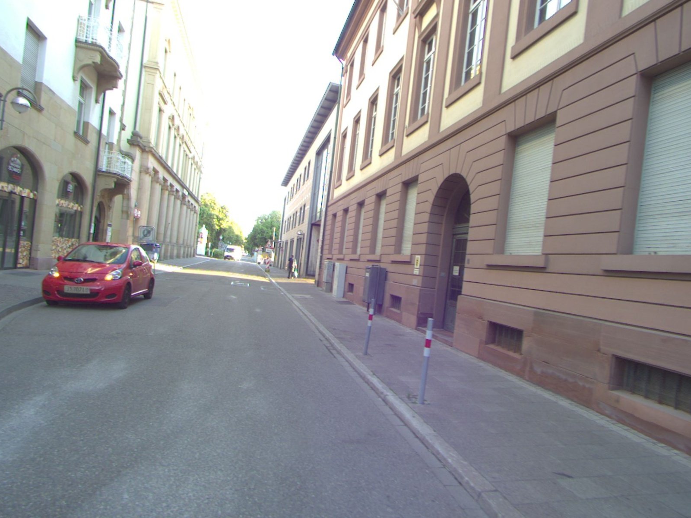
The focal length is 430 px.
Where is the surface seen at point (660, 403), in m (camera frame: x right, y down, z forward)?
(3.43, 1.51, 4.66)

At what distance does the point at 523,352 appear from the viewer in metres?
6.79

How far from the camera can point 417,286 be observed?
1119cm

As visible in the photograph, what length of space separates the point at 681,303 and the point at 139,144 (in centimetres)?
2812

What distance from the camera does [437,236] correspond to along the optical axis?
11001mm

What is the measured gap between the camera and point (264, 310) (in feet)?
41.1

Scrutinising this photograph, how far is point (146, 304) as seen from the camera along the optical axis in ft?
35.1

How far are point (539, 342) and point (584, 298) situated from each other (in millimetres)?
988

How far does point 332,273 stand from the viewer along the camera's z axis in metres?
21.5

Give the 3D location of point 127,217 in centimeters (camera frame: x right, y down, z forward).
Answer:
(-1345, -243, 2615)

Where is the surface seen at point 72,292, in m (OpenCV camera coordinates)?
(-5.58, 0.65, 8.60)

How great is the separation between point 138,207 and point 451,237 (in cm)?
2323

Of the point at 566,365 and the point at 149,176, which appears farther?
the point at 149,176

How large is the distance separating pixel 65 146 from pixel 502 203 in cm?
1551

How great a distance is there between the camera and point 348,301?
1732cm

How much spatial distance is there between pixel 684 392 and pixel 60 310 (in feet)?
34.0

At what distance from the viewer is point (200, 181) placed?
57.7m

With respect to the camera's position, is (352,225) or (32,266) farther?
(352,225)

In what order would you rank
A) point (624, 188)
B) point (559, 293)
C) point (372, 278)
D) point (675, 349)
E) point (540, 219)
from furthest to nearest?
point (372, 278) → point (540, 219) → point (559, 293) → point (624, 188) → point (675, 349)

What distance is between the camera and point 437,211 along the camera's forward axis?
10.9 m

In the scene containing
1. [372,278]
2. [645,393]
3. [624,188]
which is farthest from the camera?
[372,278]

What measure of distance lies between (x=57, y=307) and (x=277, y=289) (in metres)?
13.3
